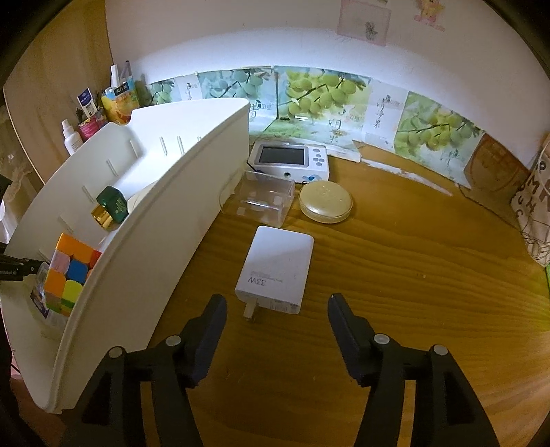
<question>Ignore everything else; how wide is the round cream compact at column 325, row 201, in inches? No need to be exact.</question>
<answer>It's about 2 in across.</answer>
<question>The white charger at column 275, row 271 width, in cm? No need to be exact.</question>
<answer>I'd put it at 5 cm.</answer>
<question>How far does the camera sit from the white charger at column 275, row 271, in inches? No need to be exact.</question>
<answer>Depth: 6 in.</answer>
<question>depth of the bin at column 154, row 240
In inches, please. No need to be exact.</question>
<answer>Looks like 5 in.</answer>
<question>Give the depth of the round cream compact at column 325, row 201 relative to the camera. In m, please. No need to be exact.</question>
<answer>It's about 0.20 m away.</answer>
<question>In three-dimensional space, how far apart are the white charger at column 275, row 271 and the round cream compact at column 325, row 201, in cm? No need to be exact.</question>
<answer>Somewhere around 9 cm.</answer>
